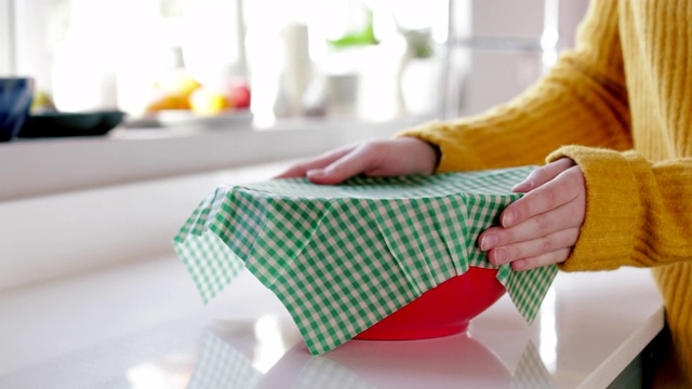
distance from camera to the green checkered cloth? Tell me briefly.
Looks like 116.2cm.
Depth estimate for the red bowl at pixel (440, 308), please. Tell me briefly.
Estimated at 123.1cm.
how long is the green checkered cloth
Answer in a sentence.
I'd put the green checkered cloth at 32.7cm.
